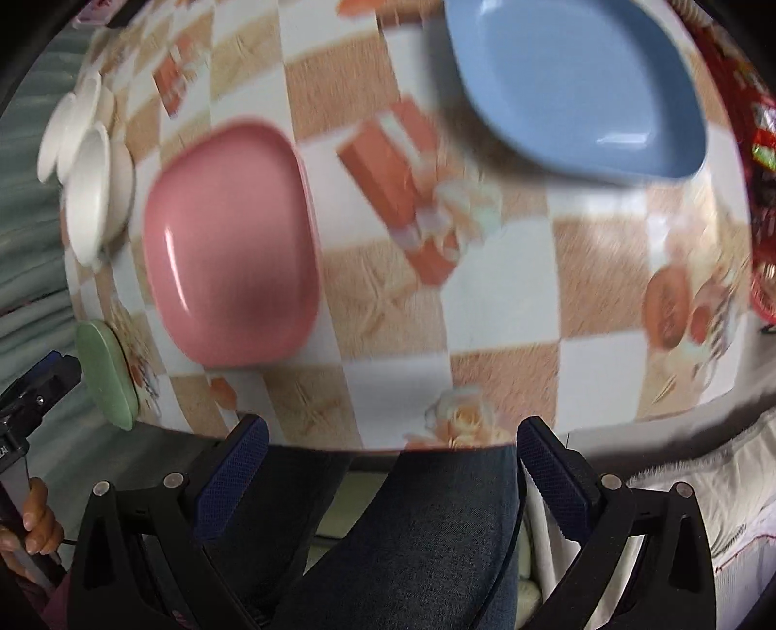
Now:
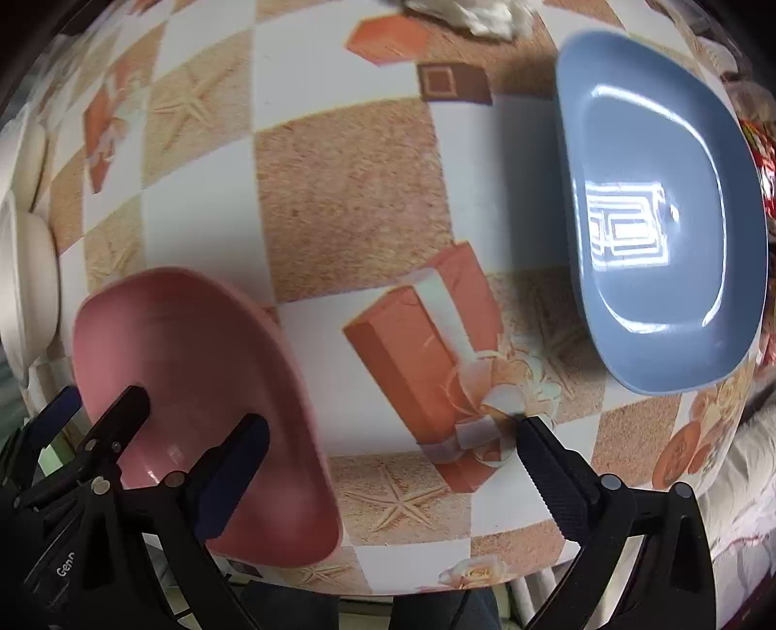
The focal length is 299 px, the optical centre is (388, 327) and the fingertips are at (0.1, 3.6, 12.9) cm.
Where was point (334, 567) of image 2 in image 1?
[326, 399]
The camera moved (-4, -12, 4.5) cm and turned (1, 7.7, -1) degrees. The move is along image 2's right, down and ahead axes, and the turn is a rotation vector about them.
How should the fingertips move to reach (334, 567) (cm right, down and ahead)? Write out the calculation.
Match in image 1: (326, 399)
Lens distortion: too large to triangulate
Depth: about 17.8 cm
Right of the camera: about -4.3 cm
Down from the camera: about 19.2 cm
From the fingertips = (right, down, depth) - fingertips = (-4.3, 19.2, 17.8) - (0.1, 3.6, 12.9) = (-4.4, 15.6, 4.9) cm
Between the fingers? no
